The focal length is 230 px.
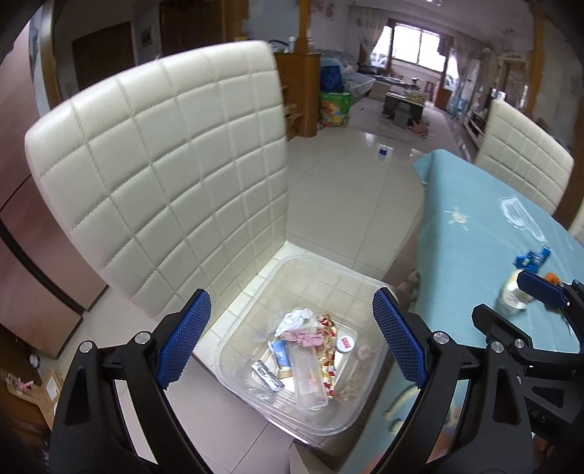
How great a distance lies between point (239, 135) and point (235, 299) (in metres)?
0.370

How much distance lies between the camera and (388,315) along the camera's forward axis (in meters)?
0.091

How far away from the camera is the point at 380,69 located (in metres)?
4.186

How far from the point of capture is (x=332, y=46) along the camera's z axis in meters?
3.388

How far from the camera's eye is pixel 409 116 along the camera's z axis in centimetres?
243.4

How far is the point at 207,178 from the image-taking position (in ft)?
0.990

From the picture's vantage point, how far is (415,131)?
8.156 ft

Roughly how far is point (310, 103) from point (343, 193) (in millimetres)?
1030

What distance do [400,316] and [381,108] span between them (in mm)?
3987

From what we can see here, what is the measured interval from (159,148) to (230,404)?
88.3cm

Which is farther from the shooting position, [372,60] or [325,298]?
[372,60]

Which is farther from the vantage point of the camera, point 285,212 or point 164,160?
point 285,212

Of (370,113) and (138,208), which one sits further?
(370,113)

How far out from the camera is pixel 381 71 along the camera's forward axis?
4.216 meters

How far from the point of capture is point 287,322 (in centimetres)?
44.6

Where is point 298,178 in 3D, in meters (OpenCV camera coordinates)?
(0.054, -0.408, 1.626)

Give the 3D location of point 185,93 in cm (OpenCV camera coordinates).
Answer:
(-13.3, -17.6, 21.8)

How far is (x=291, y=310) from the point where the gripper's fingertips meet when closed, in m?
0.389

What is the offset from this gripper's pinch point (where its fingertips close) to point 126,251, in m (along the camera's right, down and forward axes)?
(-0.195, -0.015, 0.084)

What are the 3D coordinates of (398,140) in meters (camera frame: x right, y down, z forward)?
(1.237, -1.080, 2.238)

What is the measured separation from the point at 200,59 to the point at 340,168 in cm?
163.8

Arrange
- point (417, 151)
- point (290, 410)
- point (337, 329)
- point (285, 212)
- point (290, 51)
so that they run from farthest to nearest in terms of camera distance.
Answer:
1. point (417, 151)
2. point (290, 51)
3. point (285, 212)
4. point (337, 329)
5. point (290, 410)

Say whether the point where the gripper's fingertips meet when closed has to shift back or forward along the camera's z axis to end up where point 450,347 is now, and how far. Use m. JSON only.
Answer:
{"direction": "back", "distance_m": 0.071}

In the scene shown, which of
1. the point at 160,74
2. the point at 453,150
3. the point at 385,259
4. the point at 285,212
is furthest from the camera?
the point at 453,150

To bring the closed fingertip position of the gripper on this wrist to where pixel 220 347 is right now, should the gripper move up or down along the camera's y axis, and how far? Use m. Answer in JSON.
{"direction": "down", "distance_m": 0.130}

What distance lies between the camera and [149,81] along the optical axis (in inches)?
6.92

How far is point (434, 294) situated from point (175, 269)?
1.121ft
